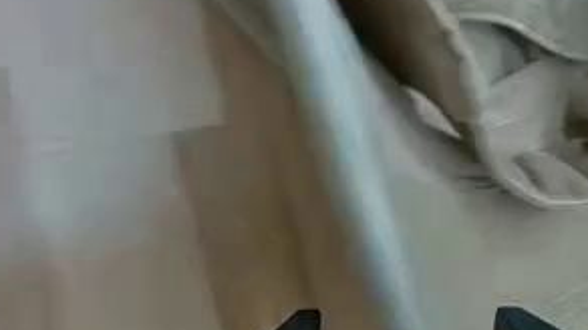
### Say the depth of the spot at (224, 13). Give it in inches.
Approximately 6.2 inches.

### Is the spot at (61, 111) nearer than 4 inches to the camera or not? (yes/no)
No.

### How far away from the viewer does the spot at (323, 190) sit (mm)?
Looks like 157 millimeters.

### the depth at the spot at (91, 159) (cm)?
14.7 centimeters, roughly.

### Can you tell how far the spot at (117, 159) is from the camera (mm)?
148 millimeters.

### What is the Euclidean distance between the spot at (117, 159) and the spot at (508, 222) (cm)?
~9.0 centimeters

